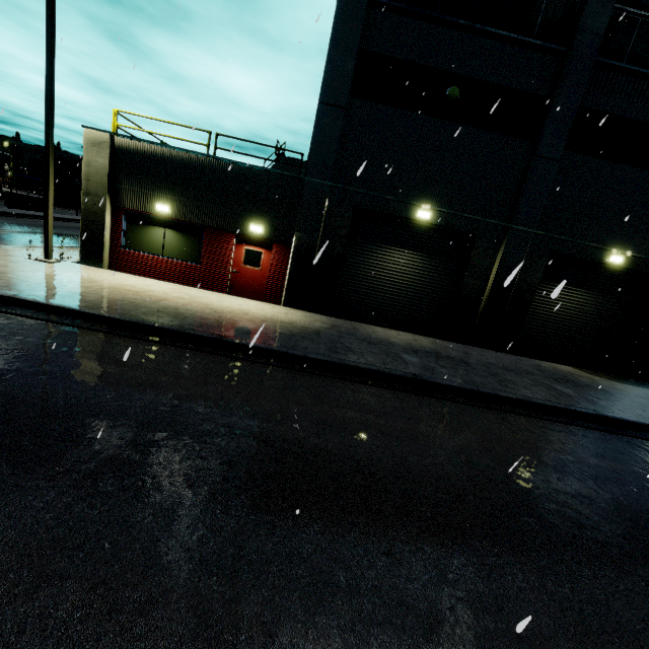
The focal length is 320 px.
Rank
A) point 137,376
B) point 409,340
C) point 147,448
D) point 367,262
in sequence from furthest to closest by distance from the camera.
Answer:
point 367,262
point 409,340
point 137,376
point 147,448

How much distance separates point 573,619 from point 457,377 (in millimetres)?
6095

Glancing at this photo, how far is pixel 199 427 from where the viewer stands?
16.0 ft

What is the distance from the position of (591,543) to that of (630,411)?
293 inches

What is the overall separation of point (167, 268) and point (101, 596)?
39.7ft

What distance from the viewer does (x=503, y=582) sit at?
3434 mm

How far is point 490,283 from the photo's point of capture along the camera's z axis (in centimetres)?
1298

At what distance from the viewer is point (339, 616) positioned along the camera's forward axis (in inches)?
110

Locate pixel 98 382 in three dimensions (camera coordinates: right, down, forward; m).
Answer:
(-3.78, 0.98, 5.44)

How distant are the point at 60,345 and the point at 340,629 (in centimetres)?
688

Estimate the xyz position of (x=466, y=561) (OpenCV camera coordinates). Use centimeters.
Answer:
(158, 262, 359)

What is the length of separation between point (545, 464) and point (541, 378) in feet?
19.1

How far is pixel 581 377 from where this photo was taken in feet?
40.1

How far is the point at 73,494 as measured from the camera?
3.36 m

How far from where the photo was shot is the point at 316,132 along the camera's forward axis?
11594mm

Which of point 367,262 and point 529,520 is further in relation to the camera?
point 367,262

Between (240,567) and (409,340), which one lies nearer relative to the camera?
(240,567)

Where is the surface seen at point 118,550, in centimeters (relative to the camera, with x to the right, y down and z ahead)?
(-185, 203, 292)

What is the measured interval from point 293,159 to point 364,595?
2281 centimetres

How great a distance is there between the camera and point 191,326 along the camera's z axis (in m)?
8.41

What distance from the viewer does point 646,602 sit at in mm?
3570

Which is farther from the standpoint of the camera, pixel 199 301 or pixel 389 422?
pixel 199 301

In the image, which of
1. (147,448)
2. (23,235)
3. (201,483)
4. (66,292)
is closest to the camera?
(201,483)
